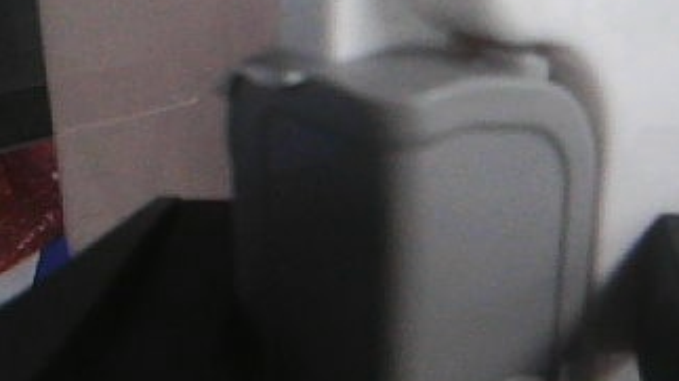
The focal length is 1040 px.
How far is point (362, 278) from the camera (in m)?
0.086
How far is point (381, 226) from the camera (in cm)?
8.4
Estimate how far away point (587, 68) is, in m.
0.102
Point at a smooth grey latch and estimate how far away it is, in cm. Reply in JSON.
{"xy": [415, 186], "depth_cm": 8.4}
